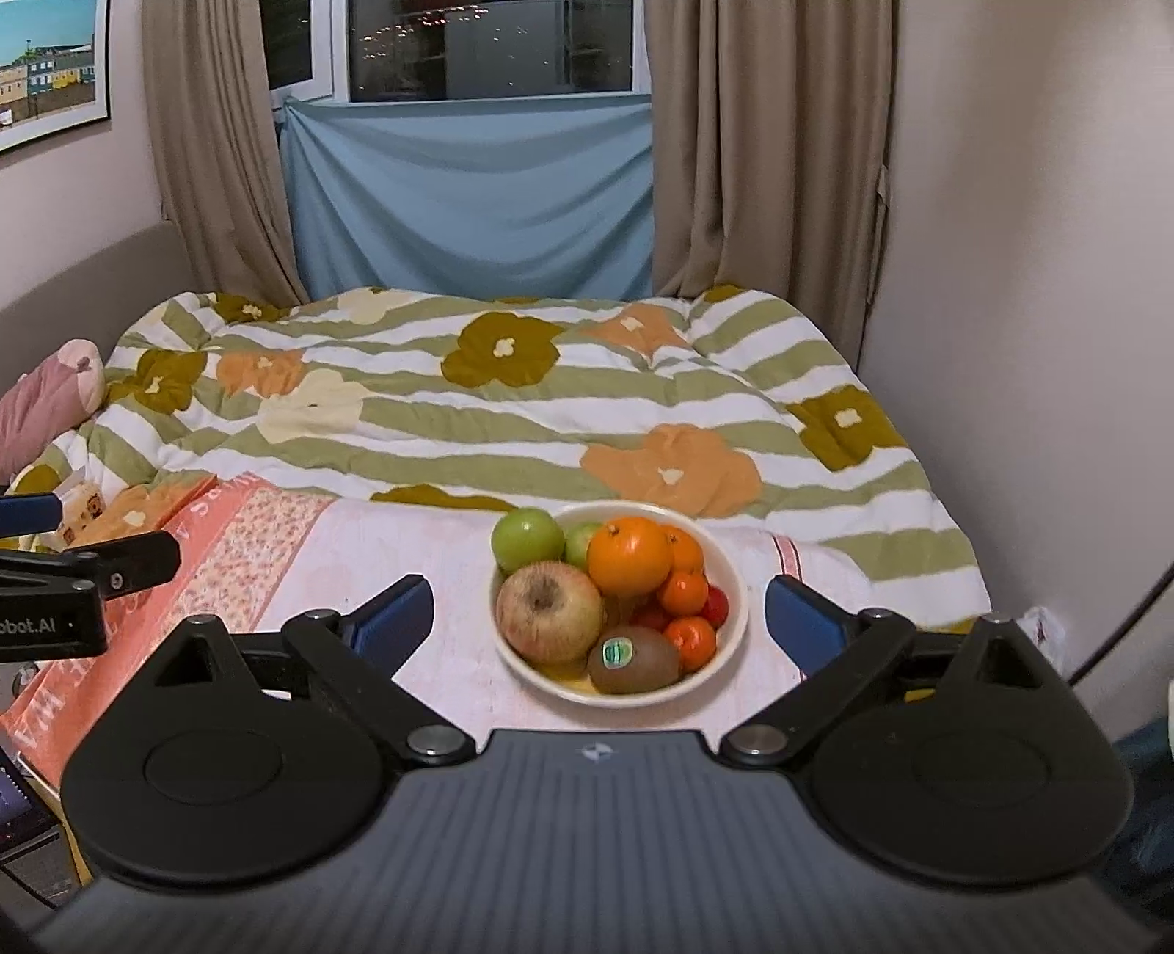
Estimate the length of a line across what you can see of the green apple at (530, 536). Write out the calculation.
Real span ≈ 5.4 cm
Edges: (492, 548), (560, 527)
Span in the image = sqrt((560 - 492)^2 + (548 - 527)^2) = 71 px
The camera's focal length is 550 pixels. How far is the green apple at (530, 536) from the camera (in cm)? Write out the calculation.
Distance = focal length * real span / span in the image = 550 * 5.4 / 71 = 41.8 cm
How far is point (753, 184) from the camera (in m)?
1.155
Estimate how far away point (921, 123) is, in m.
0.943
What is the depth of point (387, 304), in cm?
129.3
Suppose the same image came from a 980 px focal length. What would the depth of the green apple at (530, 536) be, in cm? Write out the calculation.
Distance = focal length * real span / span in the image = 980 * 5.4 / 71 = 74.5 cm
